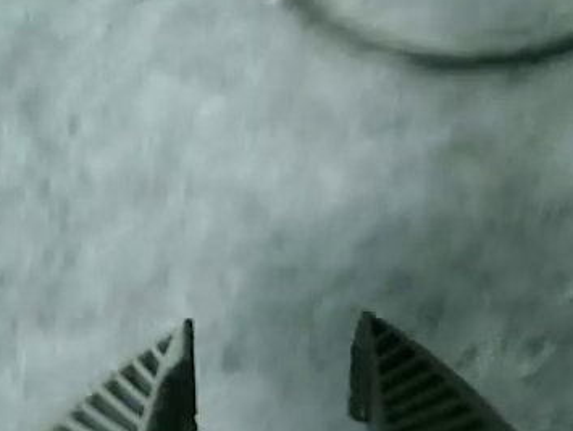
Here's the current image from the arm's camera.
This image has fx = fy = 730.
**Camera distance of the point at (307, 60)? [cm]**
Approx. 13.8 centimeters

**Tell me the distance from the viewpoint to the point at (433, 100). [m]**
Approx. 0.137 meters

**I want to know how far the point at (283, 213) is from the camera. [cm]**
Approx. 13.9 centimeters

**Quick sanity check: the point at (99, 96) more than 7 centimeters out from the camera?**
Yes

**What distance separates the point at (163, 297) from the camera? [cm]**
Approx. 14.0 centimeters

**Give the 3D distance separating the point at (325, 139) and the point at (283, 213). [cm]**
Approx. 1.6 centimeters

